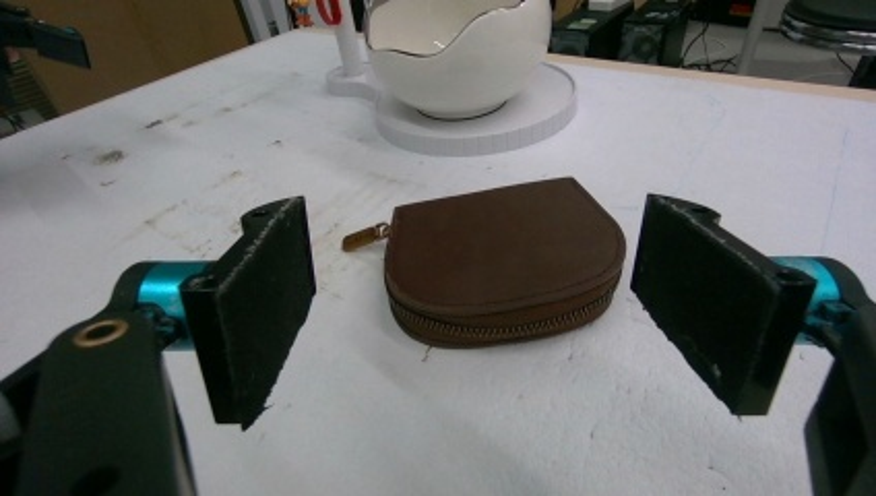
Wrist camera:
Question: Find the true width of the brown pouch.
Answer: 0.103 m

